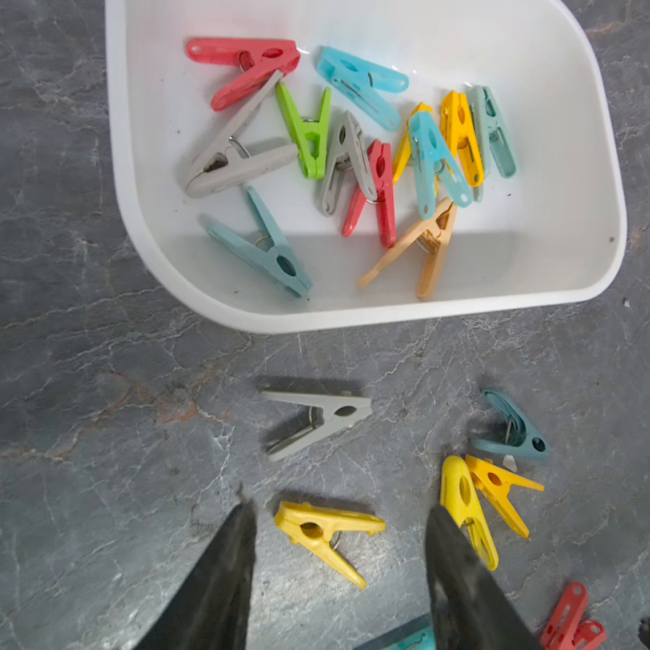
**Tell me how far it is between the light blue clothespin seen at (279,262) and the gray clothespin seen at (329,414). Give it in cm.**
7.4

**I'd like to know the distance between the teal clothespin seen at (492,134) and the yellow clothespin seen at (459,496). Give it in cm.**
21.3

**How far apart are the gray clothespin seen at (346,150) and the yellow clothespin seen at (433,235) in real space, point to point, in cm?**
6.6

